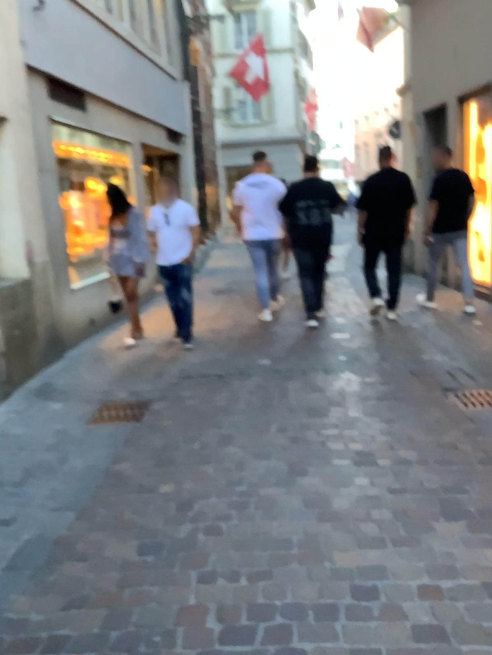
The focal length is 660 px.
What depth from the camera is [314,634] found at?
203 cm

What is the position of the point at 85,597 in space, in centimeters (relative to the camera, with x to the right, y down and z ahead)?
(-57, 95, 233)

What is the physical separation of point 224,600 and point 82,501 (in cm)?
114

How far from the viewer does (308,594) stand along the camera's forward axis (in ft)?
7.36

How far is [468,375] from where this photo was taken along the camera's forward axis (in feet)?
14.9

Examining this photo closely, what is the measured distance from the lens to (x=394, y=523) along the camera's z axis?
2717 millimetres

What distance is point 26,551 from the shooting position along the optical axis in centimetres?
271

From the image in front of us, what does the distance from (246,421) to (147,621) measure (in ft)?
6.31

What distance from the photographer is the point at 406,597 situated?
86.4 inches

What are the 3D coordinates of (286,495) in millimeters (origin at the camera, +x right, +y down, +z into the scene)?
(184, 767, 3022)

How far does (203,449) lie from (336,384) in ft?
3.90

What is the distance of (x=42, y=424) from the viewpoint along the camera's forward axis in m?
4.24

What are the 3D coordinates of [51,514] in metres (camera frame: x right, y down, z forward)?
(-0.89, 0.86, 3.02)

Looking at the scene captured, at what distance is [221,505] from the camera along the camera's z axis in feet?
9.71

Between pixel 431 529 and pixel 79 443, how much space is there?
2137 mm

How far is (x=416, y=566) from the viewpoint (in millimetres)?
2386
